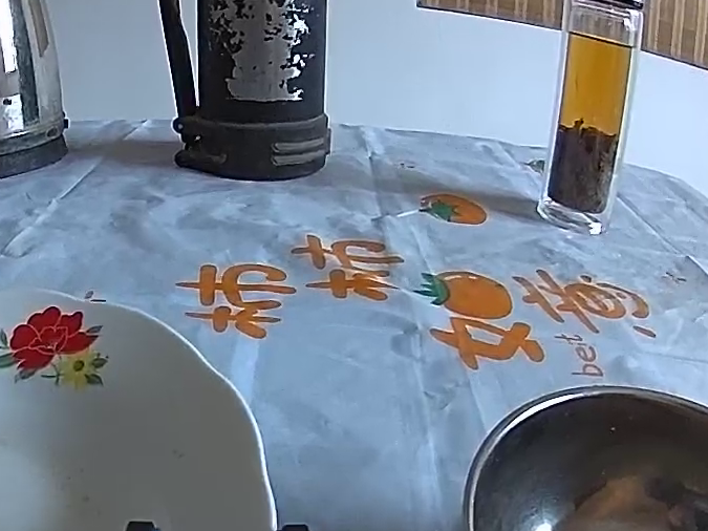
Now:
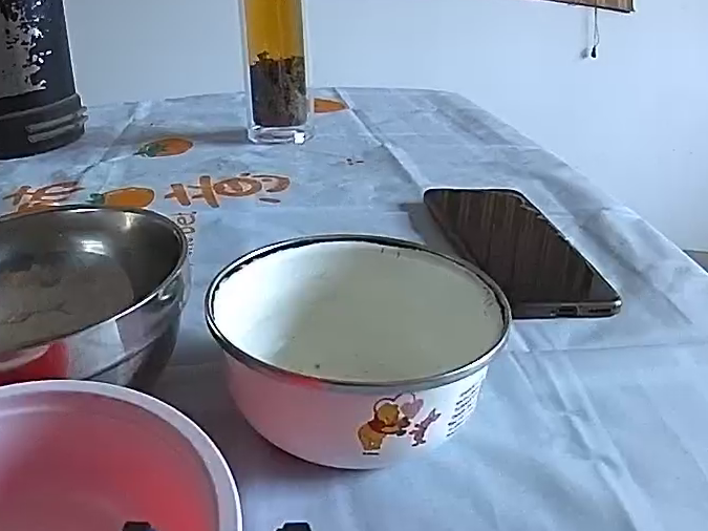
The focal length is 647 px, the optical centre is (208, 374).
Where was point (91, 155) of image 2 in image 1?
[362, 200]
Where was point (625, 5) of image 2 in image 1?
out of view
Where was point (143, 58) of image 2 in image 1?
hidden
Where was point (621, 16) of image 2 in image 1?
out of view
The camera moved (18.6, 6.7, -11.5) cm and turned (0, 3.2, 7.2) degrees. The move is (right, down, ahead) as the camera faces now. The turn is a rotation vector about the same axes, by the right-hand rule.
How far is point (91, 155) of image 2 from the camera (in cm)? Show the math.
Same point in image 1: (362, 200)
Lens distortion: too large to triangulate
Estimated depth ≈ 59.5 cm
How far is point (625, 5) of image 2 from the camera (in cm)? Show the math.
Same point in image 1: out of view, so can't triangulate
Estimated depth ≈ 146.4 cm
